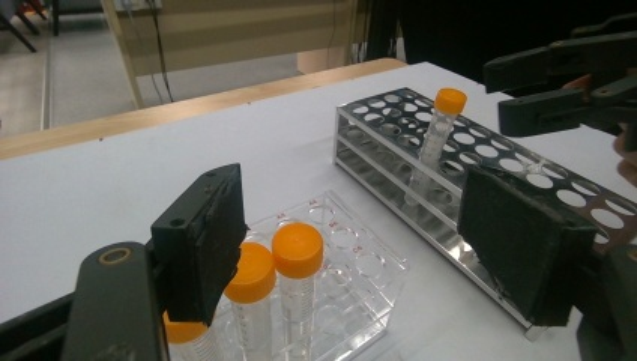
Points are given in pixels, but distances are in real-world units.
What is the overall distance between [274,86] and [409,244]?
40.9 cm

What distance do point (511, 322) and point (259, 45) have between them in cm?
161.5

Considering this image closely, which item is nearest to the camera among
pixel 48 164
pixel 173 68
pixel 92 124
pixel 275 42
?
pixel 48 164

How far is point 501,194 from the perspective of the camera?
8.1cm

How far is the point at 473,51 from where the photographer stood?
1.22m

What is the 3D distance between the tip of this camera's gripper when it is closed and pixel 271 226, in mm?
106

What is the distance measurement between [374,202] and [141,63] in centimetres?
146.6

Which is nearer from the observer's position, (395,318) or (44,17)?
(395,318)

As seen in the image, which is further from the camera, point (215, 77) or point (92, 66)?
point (92, 66)

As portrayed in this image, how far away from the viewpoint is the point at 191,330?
107 millimetres

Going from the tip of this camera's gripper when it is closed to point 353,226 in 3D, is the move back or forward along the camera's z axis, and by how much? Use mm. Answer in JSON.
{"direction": "forward", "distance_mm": 95}

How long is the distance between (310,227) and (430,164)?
0.16 m

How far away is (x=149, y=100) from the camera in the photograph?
1633 mm

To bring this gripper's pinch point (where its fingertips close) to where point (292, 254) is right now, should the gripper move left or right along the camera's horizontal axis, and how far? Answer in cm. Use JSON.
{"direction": "left", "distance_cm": 2.0}

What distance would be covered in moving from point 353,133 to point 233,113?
0.685 ft

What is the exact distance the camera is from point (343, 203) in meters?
0.22

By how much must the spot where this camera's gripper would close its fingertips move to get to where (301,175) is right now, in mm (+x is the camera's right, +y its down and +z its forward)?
(-29, -8, 250)

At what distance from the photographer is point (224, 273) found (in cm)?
8.6

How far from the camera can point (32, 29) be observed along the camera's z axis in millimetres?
2967

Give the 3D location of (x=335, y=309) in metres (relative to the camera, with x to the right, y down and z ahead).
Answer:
(0.009, 0.065, 0.165)

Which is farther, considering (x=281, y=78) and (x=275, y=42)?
(x=281, y=78)

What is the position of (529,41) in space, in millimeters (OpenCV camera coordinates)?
(666, -440, 1021)

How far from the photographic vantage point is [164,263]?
6.9 centimetres

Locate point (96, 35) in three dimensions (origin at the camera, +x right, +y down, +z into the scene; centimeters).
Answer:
(-211.7, -138.8, 308.7)

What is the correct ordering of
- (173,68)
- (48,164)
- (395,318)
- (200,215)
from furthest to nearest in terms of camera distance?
(173,68) → (48,164) → (395,318) → (200,215)

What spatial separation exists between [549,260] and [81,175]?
410mm

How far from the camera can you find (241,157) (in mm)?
384
